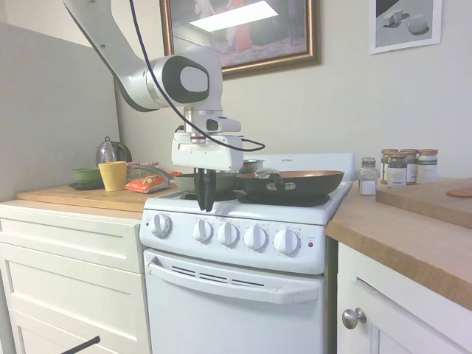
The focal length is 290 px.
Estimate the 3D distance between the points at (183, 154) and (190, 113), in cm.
11.1
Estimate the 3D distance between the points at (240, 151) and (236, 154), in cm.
1.3
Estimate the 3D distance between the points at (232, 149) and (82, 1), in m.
0.34
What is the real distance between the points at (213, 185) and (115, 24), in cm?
36.7
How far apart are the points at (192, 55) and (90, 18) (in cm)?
17.9
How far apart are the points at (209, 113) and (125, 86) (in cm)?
17.3
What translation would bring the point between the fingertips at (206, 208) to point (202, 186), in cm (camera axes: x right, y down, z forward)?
-0.7, -5.2, -1.2
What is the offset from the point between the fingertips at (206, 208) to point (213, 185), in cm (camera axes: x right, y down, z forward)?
1.8, -5.3, -1.4
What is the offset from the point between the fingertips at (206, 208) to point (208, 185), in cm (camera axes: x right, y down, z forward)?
0.8, -5.4, -2.7
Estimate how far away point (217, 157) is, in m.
0.61
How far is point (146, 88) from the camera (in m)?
0.55
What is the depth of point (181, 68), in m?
0.52
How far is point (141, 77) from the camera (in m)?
0.55
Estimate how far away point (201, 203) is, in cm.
66.8
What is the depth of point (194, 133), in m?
0.63
